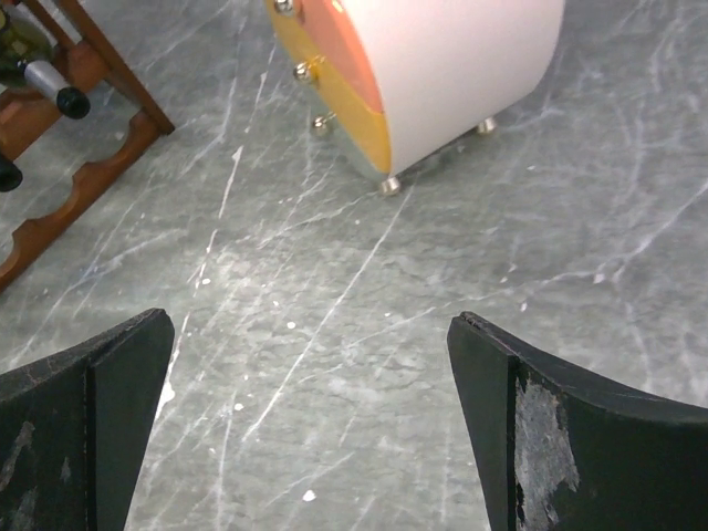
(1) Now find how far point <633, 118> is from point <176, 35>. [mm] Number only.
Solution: 598
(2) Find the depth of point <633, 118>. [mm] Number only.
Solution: 520
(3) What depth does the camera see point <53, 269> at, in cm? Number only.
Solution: 55.8
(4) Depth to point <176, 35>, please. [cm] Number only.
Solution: 67.2
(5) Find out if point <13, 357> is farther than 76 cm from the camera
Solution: no
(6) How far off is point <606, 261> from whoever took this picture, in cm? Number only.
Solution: 46.9
